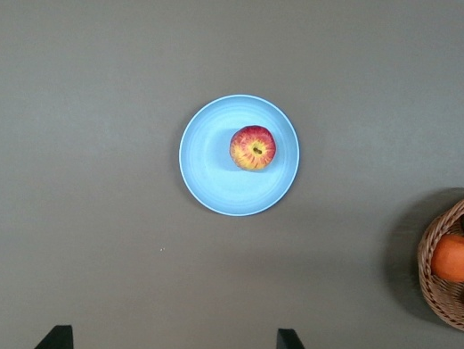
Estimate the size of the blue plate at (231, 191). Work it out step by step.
Real size ≈ 19.9 cm
Opposite edges: (239, 95), (239, 215)
Size in the image = 215 - 95 = 120 px
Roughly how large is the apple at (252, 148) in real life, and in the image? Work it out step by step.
Real size ≈ 6.8 cm
Opposite edges: (252, 125), (252, 170)
Size in the image = 170 - 125 = 45 px
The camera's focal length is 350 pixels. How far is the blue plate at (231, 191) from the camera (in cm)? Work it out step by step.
Depth = focal length × real size / size in the image = 350 × 19.9 / 120 = 58.0 cm
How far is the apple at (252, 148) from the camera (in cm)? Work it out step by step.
Depth = focal length × real size / size in the image = 350 × 6.8 / 45 = 52.9 cm
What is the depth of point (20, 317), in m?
0.665
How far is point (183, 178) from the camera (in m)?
0.610
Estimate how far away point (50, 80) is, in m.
0.591
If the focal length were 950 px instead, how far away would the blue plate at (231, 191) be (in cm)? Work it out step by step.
Depth = focal length × real size / size in the image = 950 × 19.9 / 120 = 157.5 cm
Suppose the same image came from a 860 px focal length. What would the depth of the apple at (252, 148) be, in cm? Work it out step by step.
Depth = focal length × real size / size in the image = 860 × 6.8 / 45 = 130.0 cm
